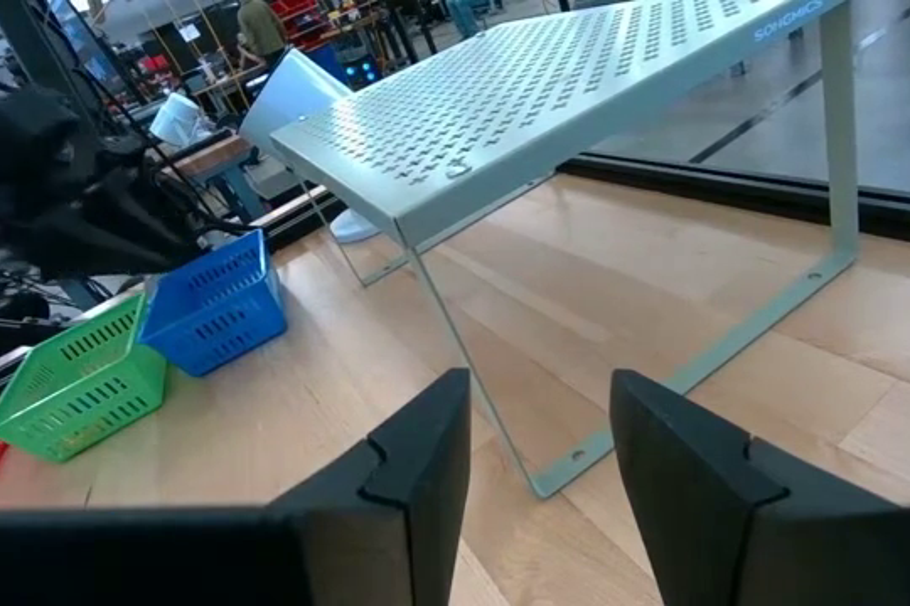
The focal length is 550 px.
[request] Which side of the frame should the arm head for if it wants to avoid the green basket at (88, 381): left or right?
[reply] Right.
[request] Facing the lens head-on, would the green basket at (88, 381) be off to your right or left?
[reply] Right.
